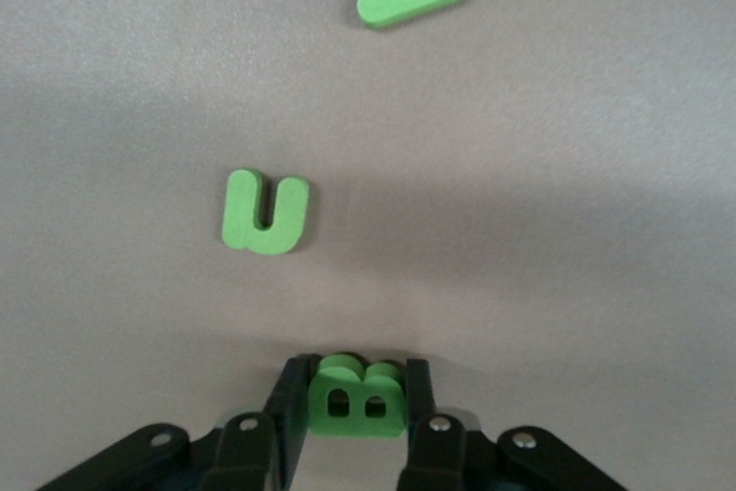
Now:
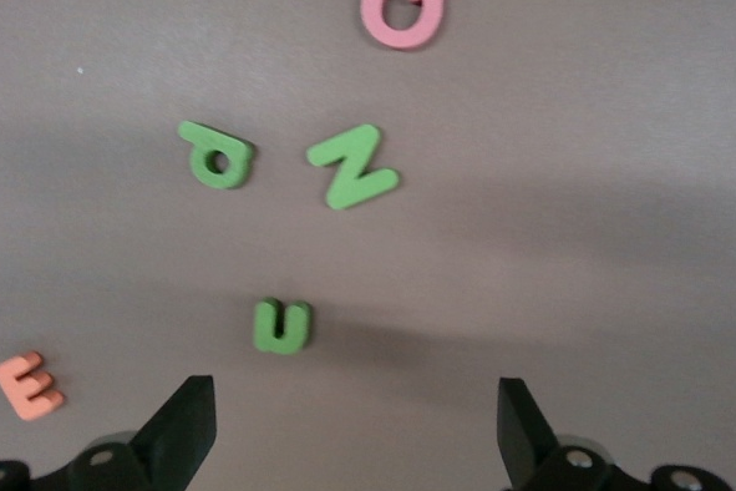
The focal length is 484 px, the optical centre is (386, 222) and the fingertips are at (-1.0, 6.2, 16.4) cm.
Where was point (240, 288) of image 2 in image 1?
[207, 153]
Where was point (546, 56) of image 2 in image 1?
out of view
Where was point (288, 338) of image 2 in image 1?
[276, 231]
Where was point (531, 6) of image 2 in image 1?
out of view
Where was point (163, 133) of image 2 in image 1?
out of view
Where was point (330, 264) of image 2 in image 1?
[350, 121]
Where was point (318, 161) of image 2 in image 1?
out of view
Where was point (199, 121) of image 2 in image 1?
out of view
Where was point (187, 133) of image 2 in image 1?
out of view
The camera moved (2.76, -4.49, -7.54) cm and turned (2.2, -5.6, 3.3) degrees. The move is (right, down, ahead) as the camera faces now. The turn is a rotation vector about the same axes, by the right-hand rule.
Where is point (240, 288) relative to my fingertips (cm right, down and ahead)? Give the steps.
Match in image 1: (207, 153)
Lens distortion: small
With the camera's turn undone = (207, 153) rotated by (-2.2, 5.6, -3.3) degrees = (257, 182)
Shift in y = 182 - 288 = -106 px
Pixels from centre = 182 - 222 = -40 px
Depth = (focal length * move down - pixels from centre * move ahead) / shift = (484 * (-4.49) - (-40) * (-7.54)) / (-106) = (-2173.16 - 301.6) / (-106) = -2474.76 / (-106) = 23.3 cm
Right of the camera = (x - centre x) * depth / focal length = (240 - 386) * 23.3 / 484 = -7.0 cm
Down from the camera = (y - centre y) * depth / focal length = (288 - 222) * 23.3 / 484 = 3.2 cm
From the fingertips = (right, down, depth) - fingertips = (-7.0, 3.2, 23.3) - (-1.0, 6.2, 16.4) = (-6.0, -3.0, 6.9) cm
If I closed now, would that point be between the fingertips? no
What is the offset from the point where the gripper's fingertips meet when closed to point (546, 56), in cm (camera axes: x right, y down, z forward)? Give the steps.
Match in image 1: out of view, so can't triangulate
Depth: about 20.2 cm
Right of the camera = (x - centre x) * depth / focal length = (546 - 386) * 20.2 / 484 = 6.7 cm
Down from the camera = (y - centre y) * depth / focal length = (56 - 222) * 20.2 / 484 = -6.9 cm
From the fingertips = (right, down, depth) - fingertips = (6.7, -6.9, 20.2) - (-1.0, 6.2, 16.4) = (7.7, -13.1, 3.8) cm
If I closed now, would that point be between the fingertips? no
